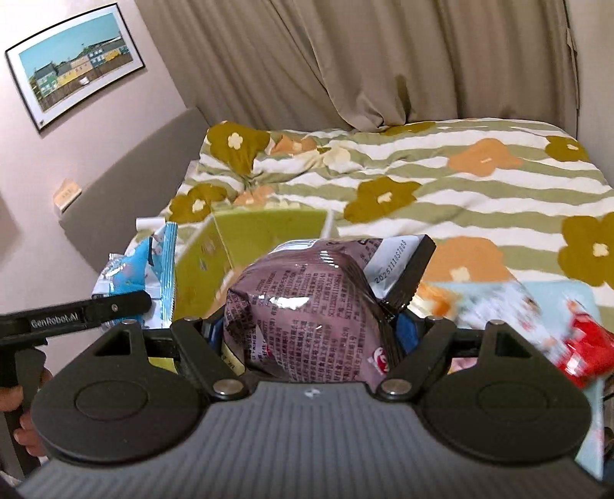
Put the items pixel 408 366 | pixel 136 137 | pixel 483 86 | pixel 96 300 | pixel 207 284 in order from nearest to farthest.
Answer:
1. pixel 408 366
2. pixel 96 300
3. pixel 207 284
4. pixel 483 86
5. pixel 136 137

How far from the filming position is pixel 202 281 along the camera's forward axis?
1.645 feet

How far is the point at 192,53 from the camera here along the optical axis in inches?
52.29

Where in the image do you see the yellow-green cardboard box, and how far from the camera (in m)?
(245, 238), 0.534 m

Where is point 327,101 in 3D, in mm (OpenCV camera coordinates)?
(85, -709, 1385)

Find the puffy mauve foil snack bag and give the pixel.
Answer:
[307, 307]

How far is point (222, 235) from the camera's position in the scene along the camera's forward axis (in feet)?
1.79

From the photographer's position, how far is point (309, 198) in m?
1.04

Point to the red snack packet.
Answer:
(583,345)

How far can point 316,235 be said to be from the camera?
1.532 ft

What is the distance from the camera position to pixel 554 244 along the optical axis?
20.95 inches

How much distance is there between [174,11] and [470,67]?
1.62 m

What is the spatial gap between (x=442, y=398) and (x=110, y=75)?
1.76 m

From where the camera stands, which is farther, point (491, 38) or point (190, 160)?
point (190, 160)

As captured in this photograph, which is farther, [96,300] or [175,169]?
[175,169]

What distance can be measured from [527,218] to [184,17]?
185.9cm

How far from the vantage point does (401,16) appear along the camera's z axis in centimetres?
91.8

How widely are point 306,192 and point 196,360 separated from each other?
3.365 ft

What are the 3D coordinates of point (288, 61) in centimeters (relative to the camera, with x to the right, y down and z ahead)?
(-11.5, -89.8, 126.2)

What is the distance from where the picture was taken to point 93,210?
101.7 cm
